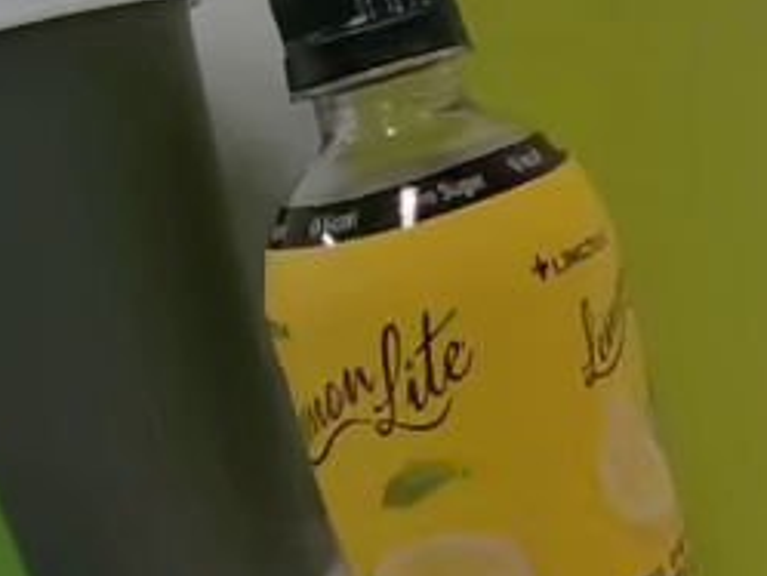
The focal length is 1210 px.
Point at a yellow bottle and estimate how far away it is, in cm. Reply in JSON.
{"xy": [457, 343], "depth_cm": 19.0}
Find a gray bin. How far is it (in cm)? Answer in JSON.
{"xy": [66, 235], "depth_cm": 36.5}
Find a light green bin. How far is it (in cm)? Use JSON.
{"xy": [737, 16], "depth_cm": 29.4}
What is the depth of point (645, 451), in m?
0.21
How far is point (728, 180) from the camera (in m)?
0.31
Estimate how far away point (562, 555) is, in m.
0.20
